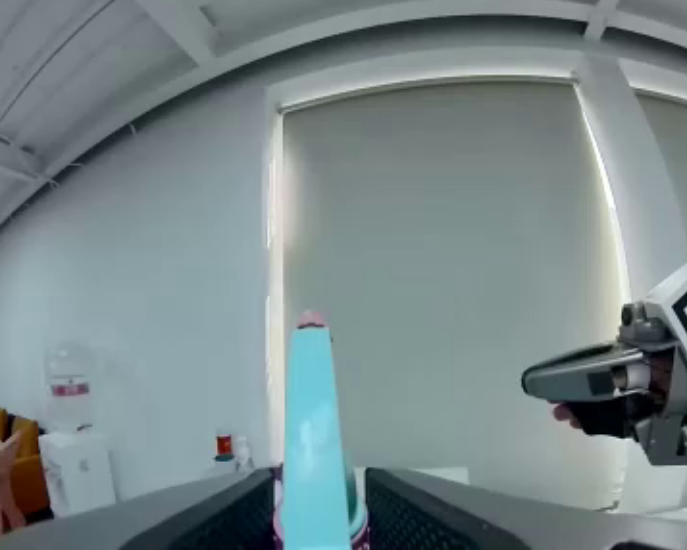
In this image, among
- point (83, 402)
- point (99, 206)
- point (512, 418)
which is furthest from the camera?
point (99, 206)

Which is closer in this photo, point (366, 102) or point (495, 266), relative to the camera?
point (495, 266)

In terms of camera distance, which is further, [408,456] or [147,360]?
[147,360]

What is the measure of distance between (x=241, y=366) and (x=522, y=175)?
4.824 feet

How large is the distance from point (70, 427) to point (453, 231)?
81.70 inches

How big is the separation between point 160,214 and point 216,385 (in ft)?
3.194

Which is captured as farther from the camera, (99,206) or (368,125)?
(99,206)

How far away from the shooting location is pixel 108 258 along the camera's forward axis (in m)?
1.473

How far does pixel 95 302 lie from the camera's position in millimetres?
1434

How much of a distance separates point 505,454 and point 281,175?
1612 mm

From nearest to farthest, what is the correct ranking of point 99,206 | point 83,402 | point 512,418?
point 512,418 < point 83,402 < point 99,206

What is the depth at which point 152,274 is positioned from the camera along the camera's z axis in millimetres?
1344

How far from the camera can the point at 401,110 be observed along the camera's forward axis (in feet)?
4.564

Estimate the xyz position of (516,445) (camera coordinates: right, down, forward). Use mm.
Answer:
(701, 647, 931)

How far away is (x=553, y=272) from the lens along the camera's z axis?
3.494 feet

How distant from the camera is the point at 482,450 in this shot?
956 mm

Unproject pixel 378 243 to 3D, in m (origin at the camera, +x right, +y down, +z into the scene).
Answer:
(0.148, -0.138, 1.253)

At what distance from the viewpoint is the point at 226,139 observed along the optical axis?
55.93 inches

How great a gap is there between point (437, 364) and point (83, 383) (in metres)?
1.727

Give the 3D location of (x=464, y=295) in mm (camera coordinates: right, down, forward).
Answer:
(486, 71, 1122)

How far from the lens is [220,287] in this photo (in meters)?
1.223

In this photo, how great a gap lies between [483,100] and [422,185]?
593mm

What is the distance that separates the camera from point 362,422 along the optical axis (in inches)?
42.67
